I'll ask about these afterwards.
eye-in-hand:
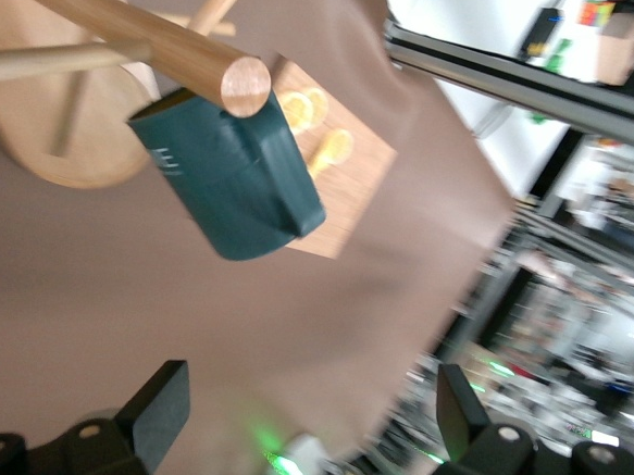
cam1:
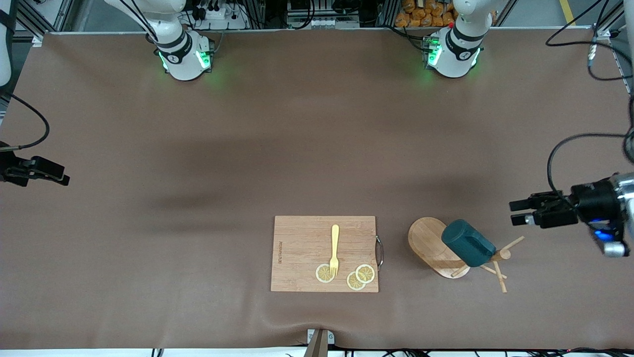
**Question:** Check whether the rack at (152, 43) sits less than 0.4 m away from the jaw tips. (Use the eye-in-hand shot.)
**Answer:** Yes.

